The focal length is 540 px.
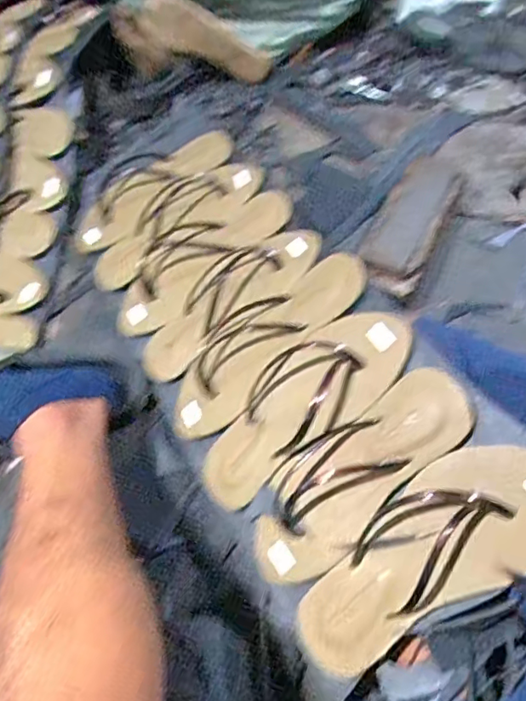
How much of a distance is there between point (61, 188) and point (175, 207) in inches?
7.55

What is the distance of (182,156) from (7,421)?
40.5cm

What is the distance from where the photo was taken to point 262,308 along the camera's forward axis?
563 millimetres

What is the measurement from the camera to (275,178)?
82.3cm

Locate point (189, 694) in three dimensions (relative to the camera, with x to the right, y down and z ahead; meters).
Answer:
(-0.066, 0.307, 0.484)

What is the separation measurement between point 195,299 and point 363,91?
0.539 metres

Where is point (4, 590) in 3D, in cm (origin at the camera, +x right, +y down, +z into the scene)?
(-18.4, 17.1, 38.6)

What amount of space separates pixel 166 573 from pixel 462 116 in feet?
2.619

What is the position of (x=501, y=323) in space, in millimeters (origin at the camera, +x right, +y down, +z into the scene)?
(288, -32, 656)

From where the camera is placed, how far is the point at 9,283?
70.5cm

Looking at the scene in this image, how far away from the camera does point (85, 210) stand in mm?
773

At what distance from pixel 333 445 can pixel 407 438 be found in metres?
0.065

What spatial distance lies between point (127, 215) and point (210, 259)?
0.149 metres

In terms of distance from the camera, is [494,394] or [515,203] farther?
[515,203]

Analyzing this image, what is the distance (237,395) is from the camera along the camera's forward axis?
1.792ft

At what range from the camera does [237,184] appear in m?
0.690

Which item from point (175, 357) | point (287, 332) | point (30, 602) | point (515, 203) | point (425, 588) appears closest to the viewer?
point (30, 602)

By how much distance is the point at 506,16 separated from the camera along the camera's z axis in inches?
39.54

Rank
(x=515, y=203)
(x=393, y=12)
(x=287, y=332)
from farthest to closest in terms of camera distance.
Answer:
(x=393, y=12) > (x=515, y=203) > (x=287, y=332)

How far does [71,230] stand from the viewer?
2.510ft

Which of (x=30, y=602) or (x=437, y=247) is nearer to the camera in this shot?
(x=30, y=602)

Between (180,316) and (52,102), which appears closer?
(180,316)

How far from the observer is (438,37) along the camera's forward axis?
0.993 meters
